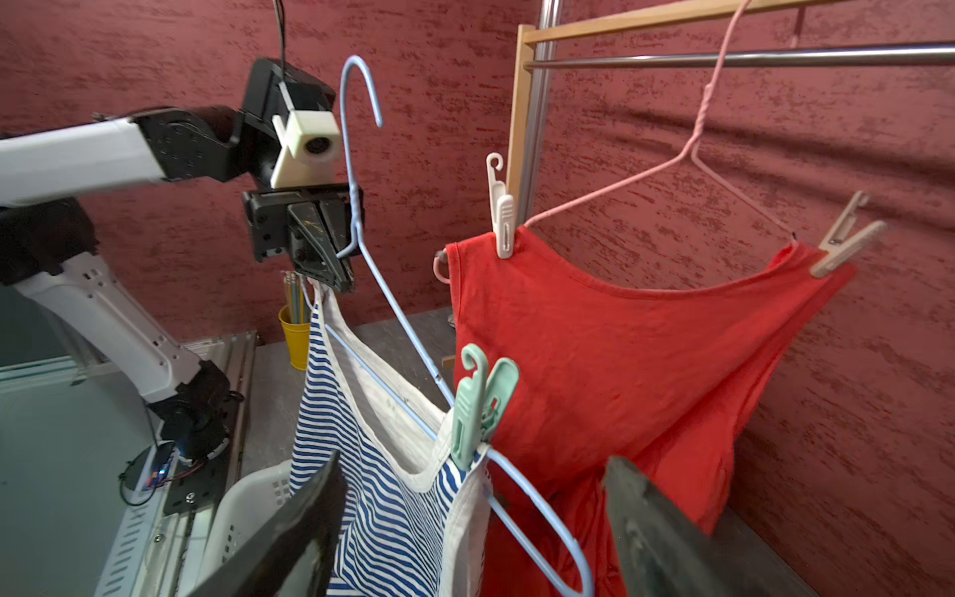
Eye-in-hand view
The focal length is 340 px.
<question>If the screen darkens row by row starting at the bottom, which of the white clothespin seen at (840,249) or the pale green clothespin seen at (472,405) goes dark first?</question>
<answer>The pale green clothespin.</answer>
<question>Which way would you flick the white clothespin seen at (840,249), right or left from the camera's view, to widen its gap to the pale green clothespin seen at (472,405)?</question>
<answer>Right.</answer>
<question>If I put my fingers on the left side of the white clothespin seen at (840,249), from the camera's view, are they between the white clothespin seen at (840,249) and the pale green clothespin seen at (472,405)?</question>
<answer>Yes.</answer>
